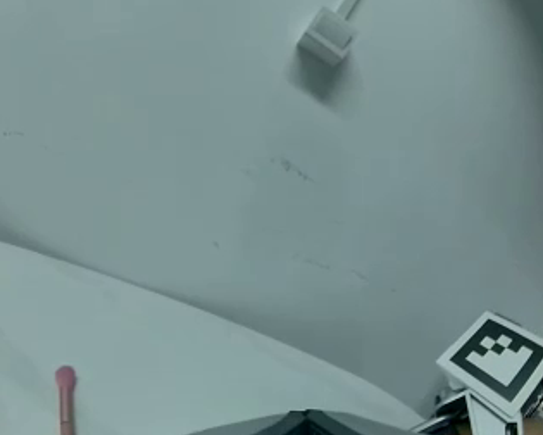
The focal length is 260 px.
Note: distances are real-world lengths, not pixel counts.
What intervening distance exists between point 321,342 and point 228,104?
551 millimetres

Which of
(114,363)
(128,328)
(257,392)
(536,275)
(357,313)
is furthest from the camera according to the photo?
(536,275)

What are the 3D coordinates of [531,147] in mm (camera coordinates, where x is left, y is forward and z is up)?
(-961, 730, 336)

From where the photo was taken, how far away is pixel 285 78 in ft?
1.639

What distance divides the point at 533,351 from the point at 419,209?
1.795ft

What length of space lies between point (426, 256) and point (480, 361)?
577 millimetres

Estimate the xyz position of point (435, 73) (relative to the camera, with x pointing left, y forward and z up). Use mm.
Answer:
(-399, 583, 395)

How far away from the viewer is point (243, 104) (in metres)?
0.487

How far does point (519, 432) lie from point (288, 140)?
525 mm

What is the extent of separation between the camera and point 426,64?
57.4 cm

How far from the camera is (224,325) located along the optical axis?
45.2cm

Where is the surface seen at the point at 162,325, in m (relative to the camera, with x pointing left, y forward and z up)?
(0.171, 0.367, -0.157)

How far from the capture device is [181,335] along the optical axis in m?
0.362

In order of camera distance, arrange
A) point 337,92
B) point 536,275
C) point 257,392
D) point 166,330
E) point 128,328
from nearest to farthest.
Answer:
point 257,392 < point 128,328 < point 166,330 < point 337,92 < point 536,275

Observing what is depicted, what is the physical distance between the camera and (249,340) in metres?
0.429

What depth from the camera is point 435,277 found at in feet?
2.127

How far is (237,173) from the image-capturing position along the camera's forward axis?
0.495 meters

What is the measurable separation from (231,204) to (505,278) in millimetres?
1049

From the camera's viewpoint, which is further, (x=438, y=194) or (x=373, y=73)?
(x=438, y=194)

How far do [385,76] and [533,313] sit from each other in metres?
1.396

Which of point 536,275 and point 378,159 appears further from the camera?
point 536,275

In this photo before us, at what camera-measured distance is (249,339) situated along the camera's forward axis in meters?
0.437

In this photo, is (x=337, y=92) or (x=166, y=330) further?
(x=337, y=92)
